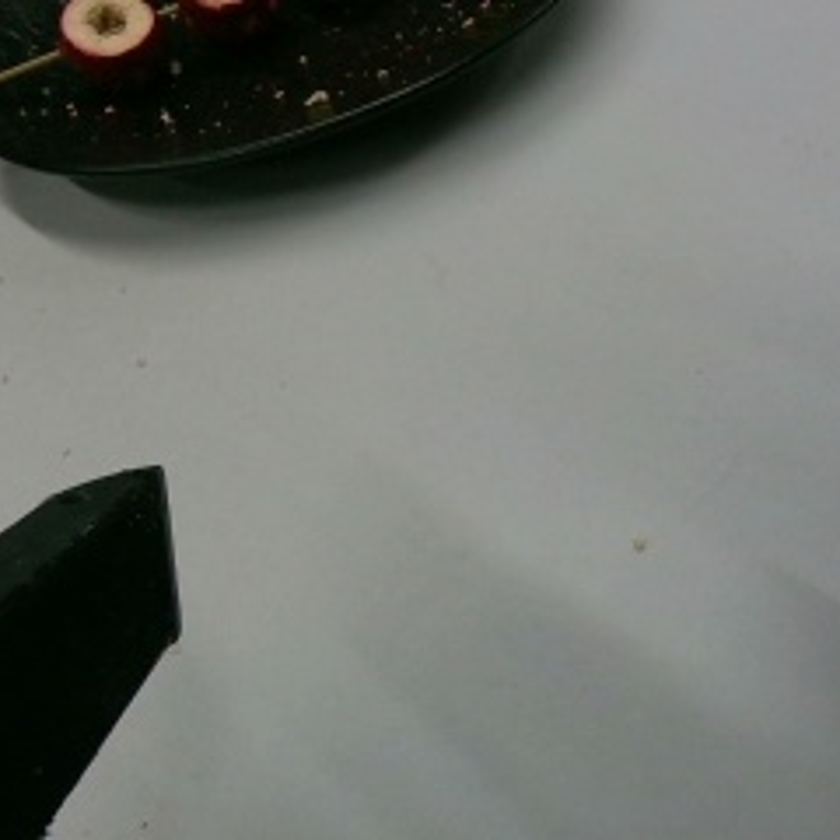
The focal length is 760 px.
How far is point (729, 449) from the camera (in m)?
0.131
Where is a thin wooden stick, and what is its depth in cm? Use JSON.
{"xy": [47, 61], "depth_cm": 23.3}
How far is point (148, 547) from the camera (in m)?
0.083
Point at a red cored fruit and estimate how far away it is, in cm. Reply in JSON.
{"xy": [124, 40], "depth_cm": 21.3}
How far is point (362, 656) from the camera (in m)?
0.122
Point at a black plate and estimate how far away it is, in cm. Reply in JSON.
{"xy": [355, 54], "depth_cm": 21.2}
